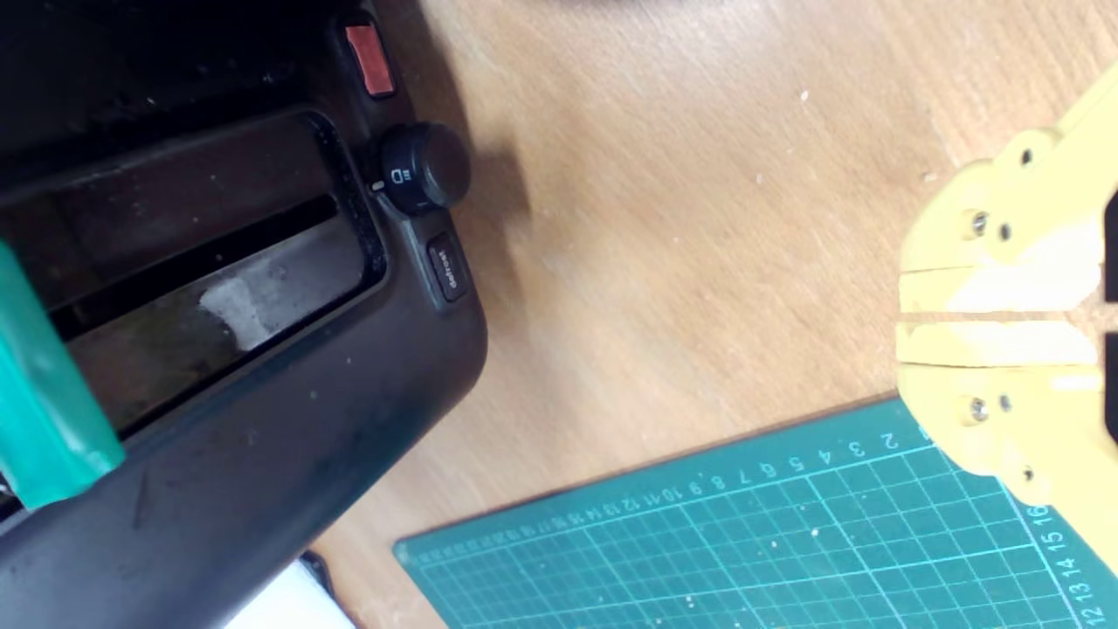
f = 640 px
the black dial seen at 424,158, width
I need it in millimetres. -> About 38 mm
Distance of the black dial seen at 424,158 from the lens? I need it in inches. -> About 10 in
